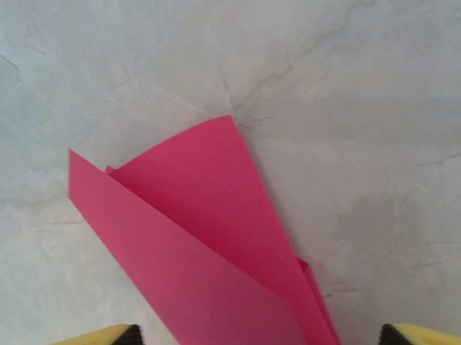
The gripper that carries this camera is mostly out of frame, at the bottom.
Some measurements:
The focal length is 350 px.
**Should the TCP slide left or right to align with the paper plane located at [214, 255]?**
left

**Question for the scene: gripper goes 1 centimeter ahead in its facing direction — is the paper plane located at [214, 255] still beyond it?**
Yes.

